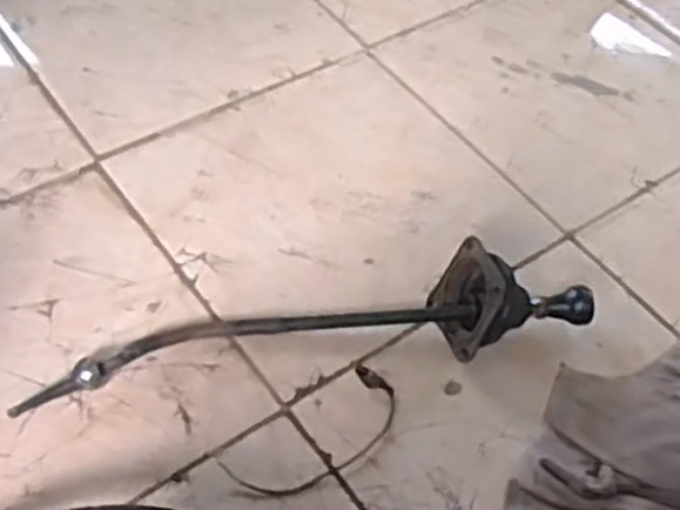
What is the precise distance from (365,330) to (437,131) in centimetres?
31.0

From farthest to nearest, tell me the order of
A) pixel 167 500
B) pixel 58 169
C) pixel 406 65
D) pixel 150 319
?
pixel 406 65, pixel 58 169, pixel 150 319, pixel 167 500

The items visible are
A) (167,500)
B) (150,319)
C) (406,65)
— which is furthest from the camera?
(406,65)

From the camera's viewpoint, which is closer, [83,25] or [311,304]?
[311,304]

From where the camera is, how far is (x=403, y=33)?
124.0 centimetres

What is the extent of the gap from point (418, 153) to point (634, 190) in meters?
0.27

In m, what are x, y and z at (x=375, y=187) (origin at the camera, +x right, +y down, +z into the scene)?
(0.042, -0.080, 1.073)

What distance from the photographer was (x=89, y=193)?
1.04 metres

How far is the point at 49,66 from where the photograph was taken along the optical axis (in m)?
1.15

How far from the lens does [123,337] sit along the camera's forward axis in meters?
0.93

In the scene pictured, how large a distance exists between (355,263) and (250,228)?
0.13 meters

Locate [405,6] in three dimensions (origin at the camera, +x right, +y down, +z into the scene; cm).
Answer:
(9.3, -35.0, 127.2)

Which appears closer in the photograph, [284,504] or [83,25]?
[284,504]

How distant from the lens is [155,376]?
89.9 centimetres

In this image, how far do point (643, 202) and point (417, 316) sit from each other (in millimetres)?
342

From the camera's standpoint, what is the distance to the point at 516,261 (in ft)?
3.34

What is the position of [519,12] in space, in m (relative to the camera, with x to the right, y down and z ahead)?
(0.257, -0.348, 1.288)

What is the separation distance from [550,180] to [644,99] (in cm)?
25.2

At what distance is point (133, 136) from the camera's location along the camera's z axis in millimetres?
1081

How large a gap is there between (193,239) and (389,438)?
0.32 m

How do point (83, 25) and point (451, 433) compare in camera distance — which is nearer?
point (451, 433)

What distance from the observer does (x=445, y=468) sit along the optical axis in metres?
0.86

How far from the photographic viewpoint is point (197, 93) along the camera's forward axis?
1133mm
